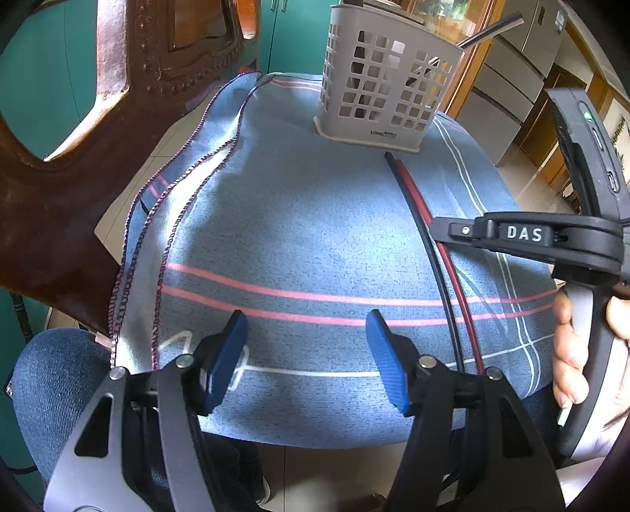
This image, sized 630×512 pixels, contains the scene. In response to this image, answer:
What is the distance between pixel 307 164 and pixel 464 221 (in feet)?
0.467

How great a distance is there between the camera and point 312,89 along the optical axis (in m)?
0.308

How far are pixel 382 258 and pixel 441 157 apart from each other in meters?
0.215

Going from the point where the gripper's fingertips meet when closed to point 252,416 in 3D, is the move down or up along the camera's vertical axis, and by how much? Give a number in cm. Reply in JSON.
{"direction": "down", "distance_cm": 4.6}

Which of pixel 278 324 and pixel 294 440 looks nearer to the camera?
pixel 294 440

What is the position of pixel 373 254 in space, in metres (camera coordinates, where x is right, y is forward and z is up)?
(0.049, 0.168, 0.000)

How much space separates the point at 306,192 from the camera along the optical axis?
19.0cm

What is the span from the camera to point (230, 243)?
147mm

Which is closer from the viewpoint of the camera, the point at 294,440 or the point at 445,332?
the point at 294,440

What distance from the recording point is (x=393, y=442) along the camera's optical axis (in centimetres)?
9.9

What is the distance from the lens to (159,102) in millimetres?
104

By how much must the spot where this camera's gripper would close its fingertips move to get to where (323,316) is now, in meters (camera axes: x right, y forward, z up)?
(0.011, 0.007, -0.001)

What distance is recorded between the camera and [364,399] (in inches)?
4.42

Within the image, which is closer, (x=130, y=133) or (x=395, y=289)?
(x=130, y=133)

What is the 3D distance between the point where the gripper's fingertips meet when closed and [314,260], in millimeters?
41

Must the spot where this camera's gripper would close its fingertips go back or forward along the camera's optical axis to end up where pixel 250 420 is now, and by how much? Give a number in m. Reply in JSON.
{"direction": "back", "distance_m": 0.032}

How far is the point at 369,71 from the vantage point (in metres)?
0.181

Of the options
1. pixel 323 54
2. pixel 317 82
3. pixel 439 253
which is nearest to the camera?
pixel 439 253

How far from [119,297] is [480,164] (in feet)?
1.423

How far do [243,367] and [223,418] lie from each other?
0.099 ft

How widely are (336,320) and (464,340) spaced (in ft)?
0.315

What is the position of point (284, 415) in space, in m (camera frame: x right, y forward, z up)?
(-0.010, 0.103, -0.081)

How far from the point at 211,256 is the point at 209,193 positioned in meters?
0.053

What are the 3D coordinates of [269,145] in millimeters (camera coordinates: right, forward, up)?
(-34, 215, 104)

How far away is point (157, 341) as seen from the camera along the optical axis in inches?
3.99

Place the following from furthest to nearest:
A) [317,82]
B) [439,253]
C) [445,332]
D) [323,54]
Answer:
[323,54] → [317,82] → [439,253] → [445,332]

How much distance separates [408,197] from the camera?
0.689 feet
